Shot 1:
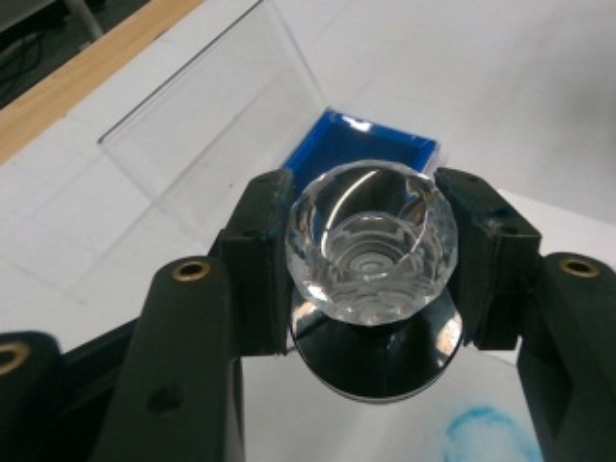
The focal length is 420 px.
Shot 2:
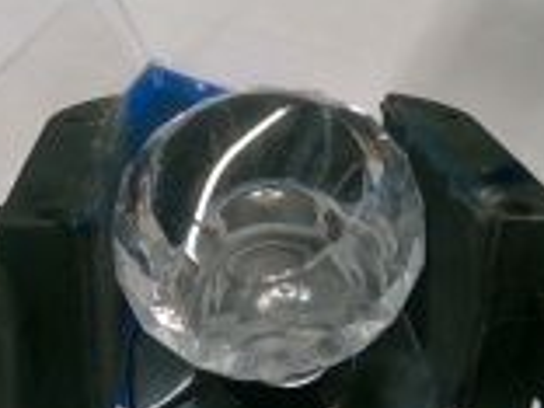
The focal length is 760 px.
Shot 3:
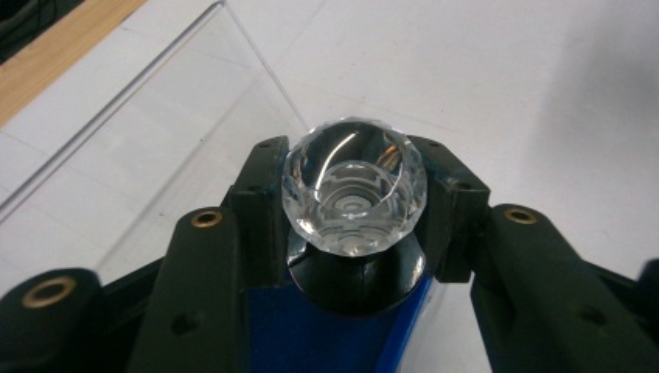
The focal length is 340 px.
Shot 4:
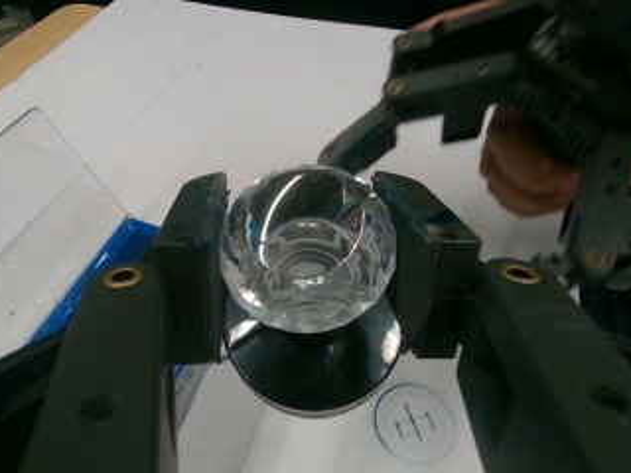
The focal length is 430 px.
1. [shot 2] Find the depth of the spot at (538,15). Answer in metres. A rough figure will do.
0.34 meters.
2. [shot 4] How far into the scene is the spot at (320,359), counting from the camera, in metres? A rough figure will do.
0.10 meters.
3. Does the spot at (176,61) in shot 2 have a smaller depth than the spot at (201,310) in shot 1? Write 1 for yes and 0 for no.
0
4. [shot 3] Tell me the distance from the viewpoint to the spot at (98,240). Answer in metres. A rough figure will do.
0.19 meters.
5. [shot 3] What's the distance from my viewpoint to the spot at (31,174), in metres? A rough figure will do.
0.22 meters.
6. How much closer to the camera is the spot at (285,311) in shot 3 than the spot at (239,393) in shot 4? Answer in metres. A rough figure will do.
0.07 meters.
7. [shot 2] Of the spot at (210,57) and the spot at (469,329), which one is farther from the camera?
The spot at (210,57).
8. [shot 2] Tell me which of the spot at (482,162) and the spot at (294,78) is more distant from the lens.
The spot at (294,78).
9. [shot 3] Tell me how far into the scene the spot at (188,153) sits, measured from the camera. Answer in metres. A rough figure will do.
0.21 meters.
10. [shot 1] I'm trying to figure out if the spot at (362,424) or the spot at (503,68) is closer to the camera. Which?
The spot at (362,424).
